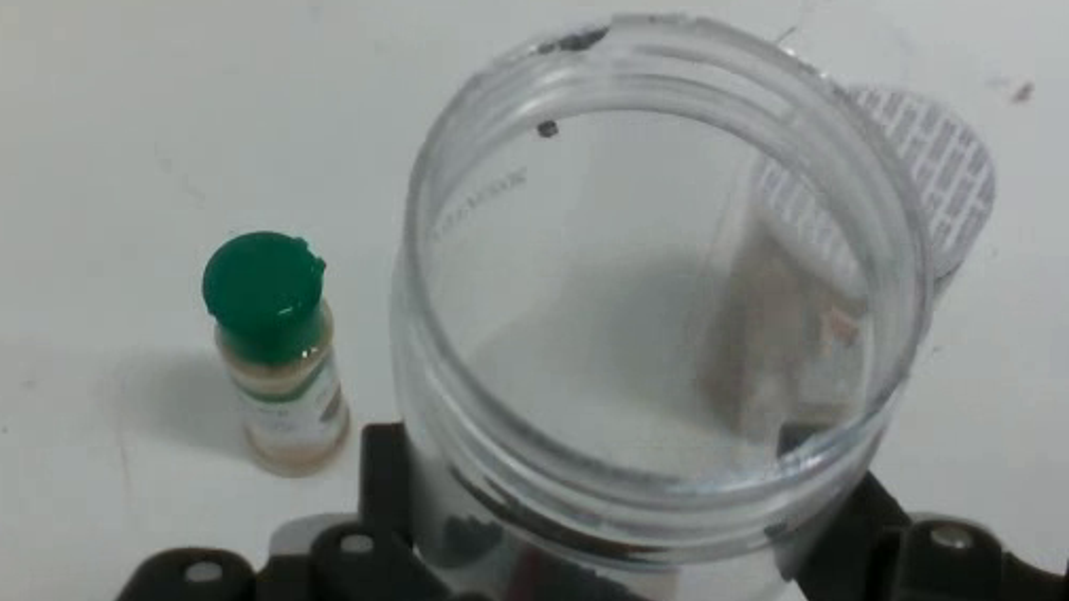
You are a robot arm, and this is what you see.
Looking at the small green-capped spice bottle, how wide is it? Use mm. Format: JSON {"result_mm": 34}
How far does the small green-capped spice bottle lie from the point of view of this shot? Use mm. Format: JSON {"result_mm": 385}
